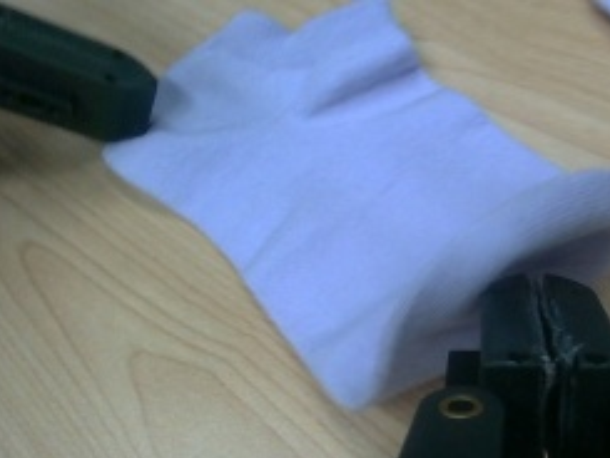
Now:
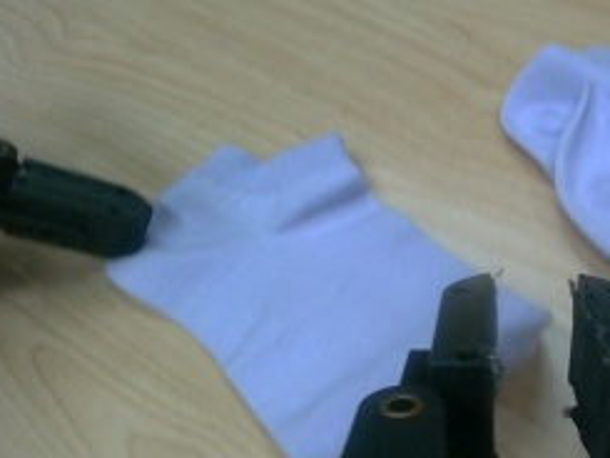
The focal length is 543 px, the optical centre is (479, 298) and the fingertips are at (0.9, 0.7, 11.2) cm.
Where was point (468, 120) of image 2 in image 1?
out of view
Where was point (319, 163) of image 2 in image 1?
[360, 34]
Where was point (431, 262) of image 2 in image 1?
[499, 158]
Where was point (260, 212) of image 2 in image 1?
[287, 92]
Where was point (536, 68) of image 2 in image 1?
out of view
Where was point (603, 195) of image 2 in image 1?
out of view
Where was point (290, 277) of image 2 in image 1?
[322, 171]
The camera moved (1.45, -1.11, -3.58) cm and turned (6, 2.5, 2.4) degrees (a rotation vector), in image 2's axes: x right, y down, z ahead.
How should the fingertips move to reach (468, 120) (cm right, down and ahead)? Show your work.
In image 1: out of view, so can't triangulate
Depth ≈ 23.0 cm
Right of the camera = (x - centre x) × depth / focal length = (468 - 479) × 23.0 / 543 = -0.5 cm
Down from the camera = (y - centre y) × depth / focal length = (120 - 298) × 23.0 / 543 = -7.5 cm
From the fingertips = (right, down, depth) - fingertips = (-0.5, -7.5, 23.0) - (0.9, 0.7, 11.2) = (-1.4, -8.2, 11.8) cm
Between the fingers? no
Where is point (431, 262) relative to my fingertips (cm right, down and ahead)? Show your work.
In image 1: (499, 158)
Lens distortion: small
Corrected for the turn = (499, 158) rotated by (-6, -2.5, -2.4) degrees = (471, 217)
Disparity in y = 217 - 262 = -45 px
Pixels from centre = 217 - 298 = -81 px
Depth = (focal length × move down - pixels from centre × move ahead) / disparity = (543 × (-1.11) - (-81) × (-3.58)) / (-45) = (-602.73 - 289.98) / (-45) = -892.71 / (-45) = 19.8 cm
Right of the camera = (x - centre x) × depth / focal length = (431 - 479) × 19.8 / 543 = -1.8 cm
Down from the camera = (y - centre y) × depth / focal length = (262 - 298) × 19.8 / 543 = -1.3 cm
From the fingertips = (right, down, depth) - fingertips = (-1.8, -1.3, 19.8) - (0.9, 0.7, 11.2) = (-2.7, -2.0, 8.6) cm
Between the fingers? no
